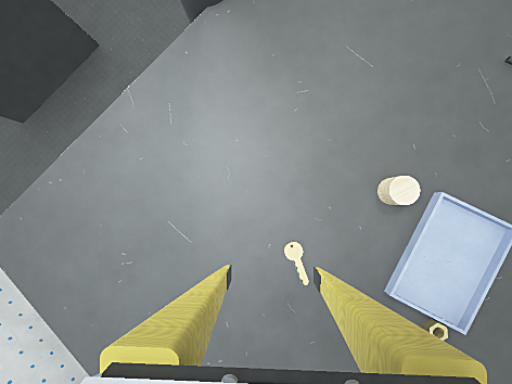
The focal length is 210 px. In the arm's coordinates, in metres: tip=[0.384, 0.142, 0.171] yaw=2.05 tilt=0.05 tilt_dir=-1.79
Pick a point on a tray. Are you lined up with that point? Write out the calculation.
Tray: pixel (451, 261)
Where the gripper would land: (271, 246)
Gap right in the image ≈ 0.212 m
Gap up in the image ≈ -0.010 m
Image right, in the arm's axes = (cos(yaw), sin(yaw)) = (cos(2.05), sin(2.05)) = (-0.461, 0.887)
Image up, in the arm's axes = (-sin(yaw), cos(yaw)) = (-0.887, -0.461)
Move = gap right × image right + gap up × image up = 0.212 × (-0.461, 0.887) + (-0.010) × (-0.887, -0.461) = (-0.089, 0.193) m
Target = tip + move = (0.384, 0.142) + (-0.089, 0.193) = (0.295, 0.335) m
Distance to move = √((-0.089)² + 0.193²) = 0.213 m
Lined up (within 0.02 m)? 0.213 ≥ 0.02, so no
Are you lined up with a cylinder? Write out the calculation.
Cylinder: pixel (398, 190)
Where the gripper would land: (271, 246)
Gap right in the image ≈ 0.139 m
Gap up in the image ≈ 0.072 m
Image right, in the arm's axes = (cos(yaw), sin(yaw)) = (cos(2.05), sin(2.05)) = (-0.461, 0.887)
Image up, in the arm's axes = (-sin(yaw), cos(yaw)) = (-0.887, -0.461)
Move = gap right × image right + gap up × image up = 0.139 × (-0.461, 0.887) + 0.072 × (-0.887, -0.461) = (-0.128, 0.090) m
Target = tip + move = (0.384, 0.142) + (-0.128, 0.090) = (0.256, 0.232) m
Distance to move = √((-0.128)² + 0.090²) = 0.156 m
Lined up (within 0.02 m)? 0.156 ≥ 0.02, so no
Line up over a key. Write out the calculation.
Key: pixel (296, 256)
Where the gripper would land: (271, 246)
Gap right in the image ≈ 0.031 m
Gap up in the image ≈ -0.012 m
Image right, in the arm's axes = (cos(yaw), sin(yaw)) = (cos(2.05), sin(2.05)) = (-0.461, 0.887)
Image up, in the arm's axes = (-sin(yaw), cos(yaw)) = (-0.887, -0.461)
Move = gap right × image right + gap up × image up = 0.031 × (-0.461, 0.887) + (-0.012) × (-0.887, -0.461) = (-0.004, 0.033) m
Target = tip + move = (0.384, 0.142) + (-0.004, 0.033) = (0.380, 0.175) m
Distance to move = √((-0.004)² + 0.033²) = 0.033 m
Lined up to begin with (within 0.02 m)? 0.033 ≥ 0.02, so no
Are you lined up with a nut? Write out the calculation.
Nut: pixel (439, 327)
Where the gripper would land: (271, 246)
Gap right in the image ≈ 0.194 m
Gap up in the image ≈ -0.083 m
Image right, in the arm's axes = (cos(yaw), sin(yaw)) = (cos(2.05), sin(2.05)) = (-0.461, 0.887)
Image up, in the arm's axes = (-sin(yaw), cos(yaw)) = (-0.887, -0.461)
Move = gap right × image right + gap up × image up = 0.194 × (-0.461, 0.887) + (-0.083) × (-0.887, -0.461) = (-0.016, 0.210) m
Target = tip + move = (0.384, 0.142) + (-0.016, 0.210) = (0.368, 0.352) m
Distance to move = √((-0.016)² + 0.210²) = 0.211 m
Lined up (within 0.02 m)? 0.211 ≥ 0.02, so no
